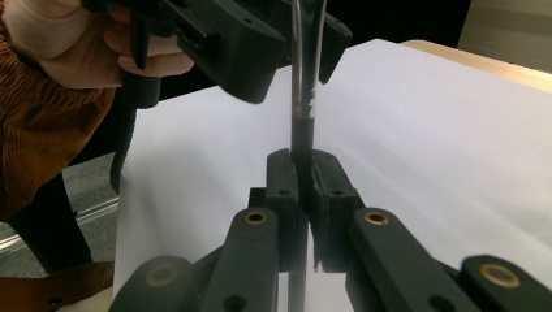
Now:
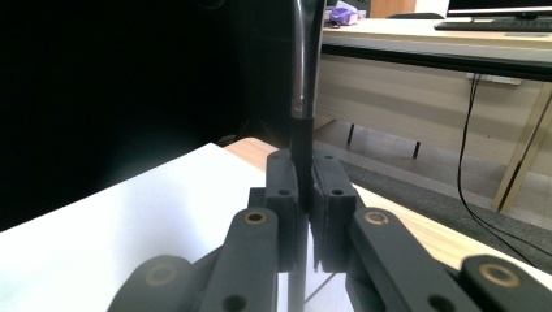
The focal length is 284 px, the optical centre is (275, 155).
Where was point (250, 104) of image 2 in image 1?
[398, 23]
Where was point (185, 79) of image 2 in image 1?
out of view
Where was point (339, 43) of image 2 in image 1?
out of view
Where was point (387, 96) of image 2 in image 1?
out of view
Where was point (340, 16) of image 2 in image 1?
out of view
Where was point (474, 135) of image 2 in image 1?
out of view
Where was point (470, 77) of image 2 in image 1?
out of view
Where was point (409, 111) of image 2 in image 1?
out of view
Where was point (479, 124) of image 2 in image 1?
out of view
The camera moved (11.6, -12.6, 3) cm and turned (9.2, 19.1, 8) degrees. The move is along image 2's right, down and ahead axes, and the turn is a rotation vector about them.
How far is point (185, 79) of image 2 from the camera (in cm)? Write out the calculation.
Same point in image 1: out of view, so can't triangulate
Depth by eye ≈ 84.2 cm
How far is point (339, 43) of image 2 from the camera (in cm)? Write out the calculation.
Same point in image 1: out of view, so can't triangulate
Depth by eye ≈ 107.9 cm
